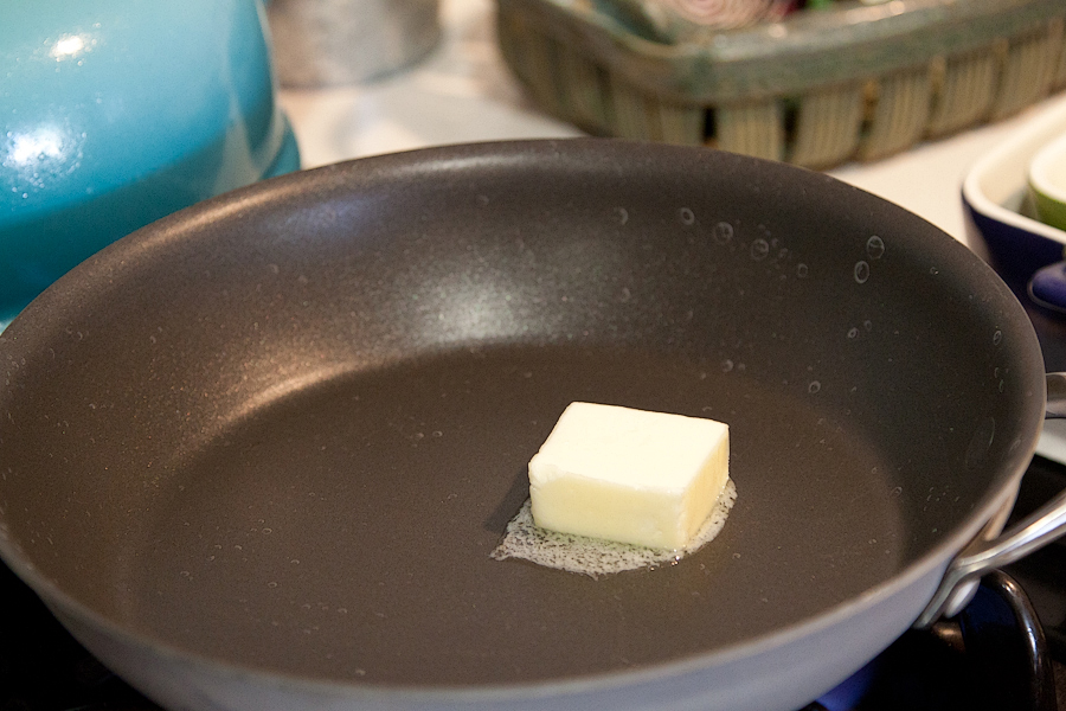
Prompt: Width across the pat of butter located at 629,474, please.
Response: About 3.3cm.

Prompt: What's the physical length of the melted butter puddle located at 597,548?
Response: About 5.7cm.

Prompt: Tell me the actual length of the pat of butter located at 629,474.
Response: About 4.9cm.

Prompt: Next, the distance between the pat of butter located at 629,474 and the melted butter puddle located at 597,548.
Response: About 2.2cm.

